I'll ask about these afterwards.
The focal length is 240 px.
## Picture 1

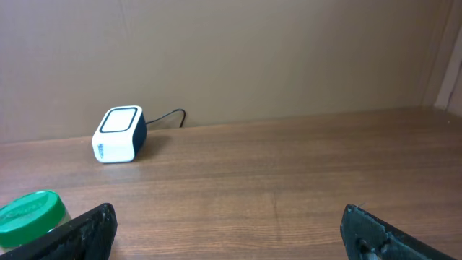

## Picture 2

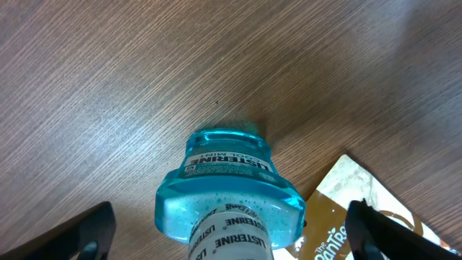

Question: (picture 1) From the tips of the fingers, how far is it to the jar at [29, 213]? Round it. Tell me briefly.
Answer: Estimated at 0.28 m.

